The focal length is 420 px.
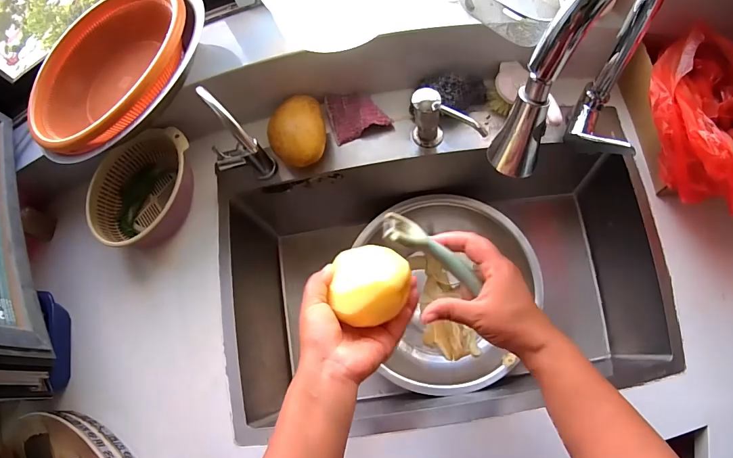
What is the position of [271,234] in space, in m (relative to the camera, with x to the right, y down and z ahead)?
(-0.182, 0.007, 0.791)

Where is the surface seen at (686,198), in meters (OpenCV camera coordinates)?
(0.435, -0.067, 0.452)

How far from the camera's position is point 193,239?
626 mm

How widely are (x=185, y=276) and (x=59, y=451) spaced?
366mm

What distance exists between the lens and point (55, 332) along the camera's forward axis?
1.827 feet

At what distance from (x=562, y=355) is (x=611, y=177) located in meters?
0.44

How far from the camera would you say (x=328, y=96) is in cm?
63.4

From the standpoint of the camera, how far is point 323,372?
33.8 centimetres

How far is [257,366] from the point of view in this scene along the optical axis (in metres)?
0.59

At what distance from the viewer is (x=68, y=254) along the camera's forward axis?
0.66 metres

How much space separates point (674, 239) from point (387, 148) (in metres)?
0.47

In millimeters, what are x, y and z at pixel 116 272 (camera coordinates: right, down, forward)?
(-431, 56, 629)

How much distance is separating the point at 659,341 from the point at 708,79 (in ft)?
1.40

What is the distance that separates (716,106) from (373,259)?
21.59 inches

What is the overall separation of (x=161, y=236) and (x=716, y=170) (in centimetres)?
80.0

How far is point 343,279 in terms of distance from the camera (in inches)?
15.38

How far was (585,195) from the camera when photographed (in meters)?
0.73

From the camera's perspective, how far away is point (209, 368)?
559 millimetres
